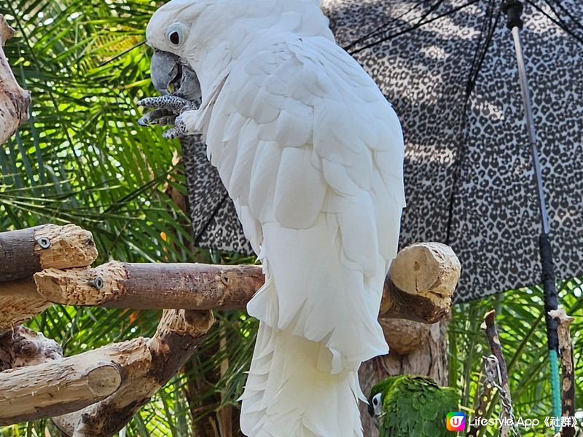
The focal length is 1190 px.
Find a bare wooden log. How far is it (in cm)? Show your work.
Pixel: (238, 284)
Edges: (37, 284), (454, 284)
Size in pixels = 454 − 37 = 417 px
True size ≈ 38.0 cm
Distance from the camera = focal length × true size / size in pixels = 1190 × 38.0 / 417 = 108.4 cm
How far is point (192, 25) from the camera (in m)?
1.171
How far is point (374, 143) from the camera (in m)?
1.058
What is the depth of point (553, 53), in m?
1.439
